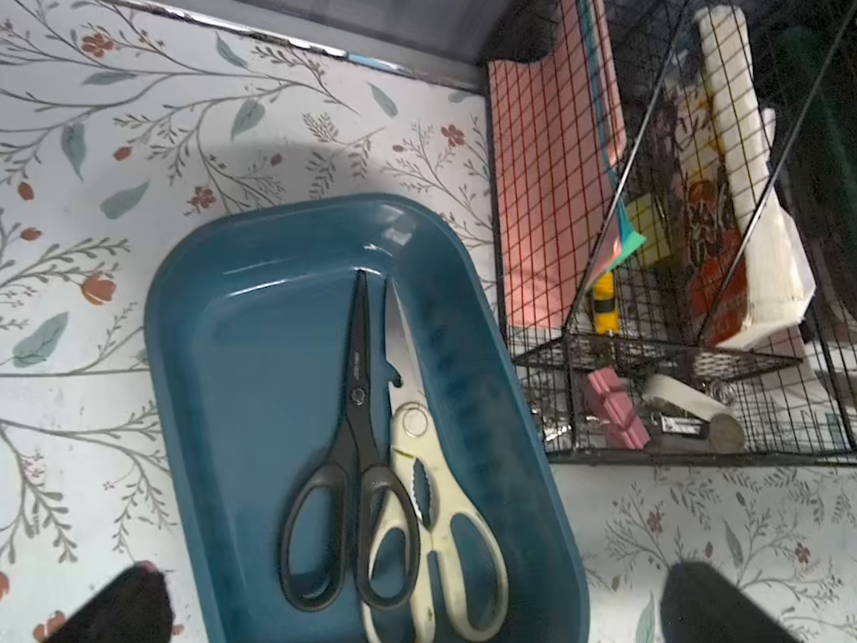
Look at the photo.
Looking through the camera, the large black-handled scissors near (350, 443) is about two hundred ninety-one millimetres away.
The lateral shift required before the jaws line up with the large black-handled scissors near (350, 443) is thirty-two millimetres to the left.
